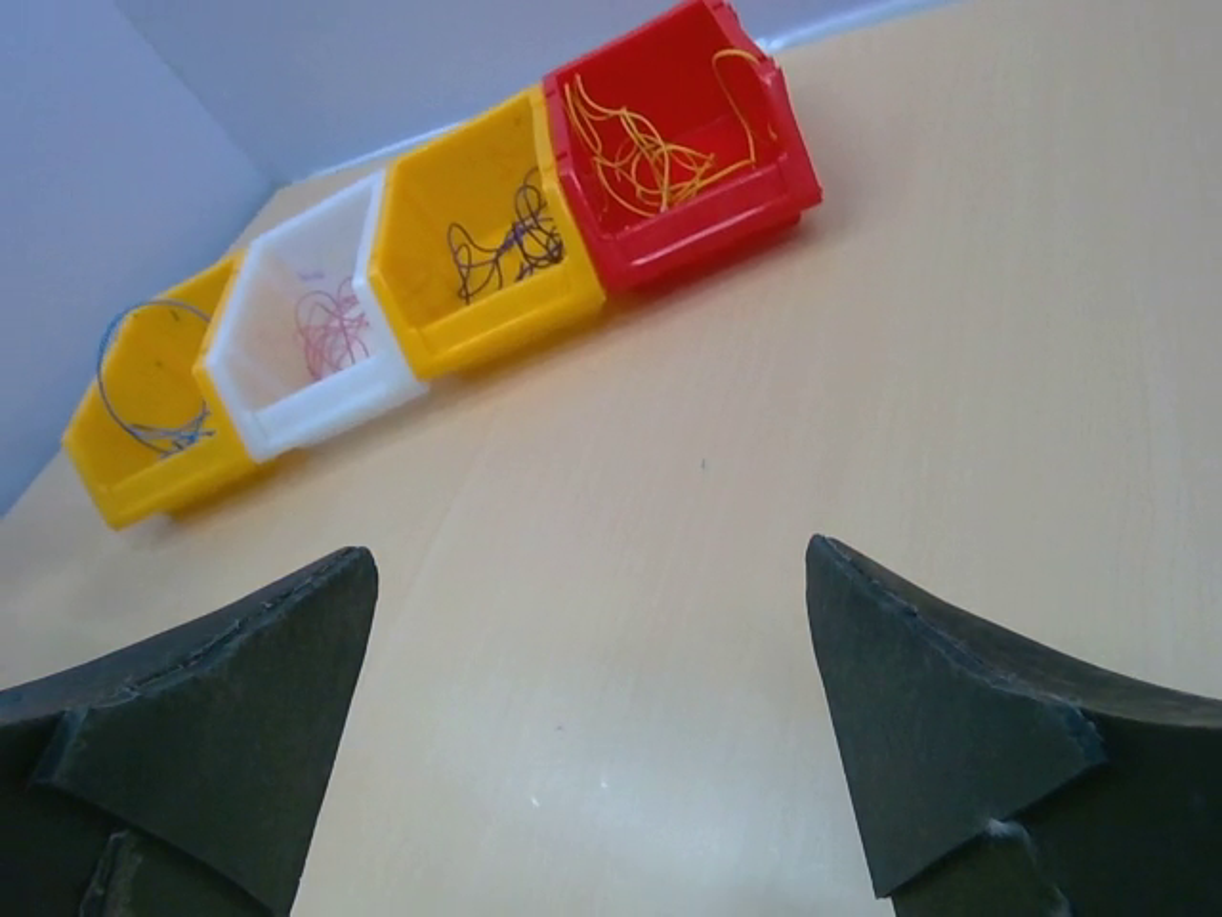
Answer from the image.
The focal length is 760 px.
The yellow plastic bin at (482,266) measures 11.9 centimeters across.
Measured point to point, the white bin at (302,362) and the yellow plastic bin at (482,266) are 14.2 centimeters apart.
